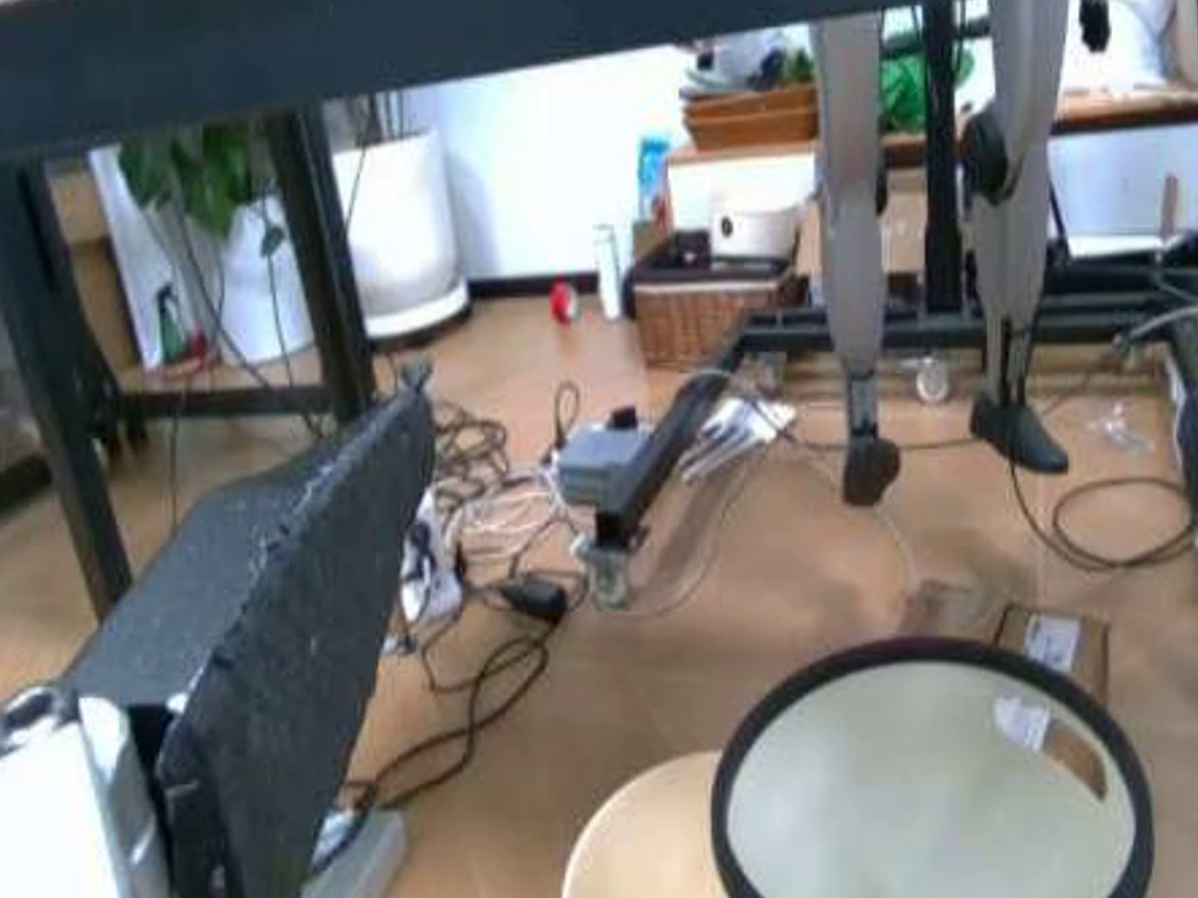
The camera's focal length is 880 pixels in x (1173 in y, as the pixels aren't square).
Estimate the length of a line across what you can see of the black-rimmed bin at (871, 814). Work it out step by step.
Real size ≈ 23.0 cm
Edges: (712, 814), (1150, 814)
Size in the image = 1150 - 712 = 438 px
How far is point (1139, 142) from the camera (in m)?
2.216
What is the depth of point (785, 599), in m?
1.458
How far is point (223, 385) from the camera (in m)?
2.761
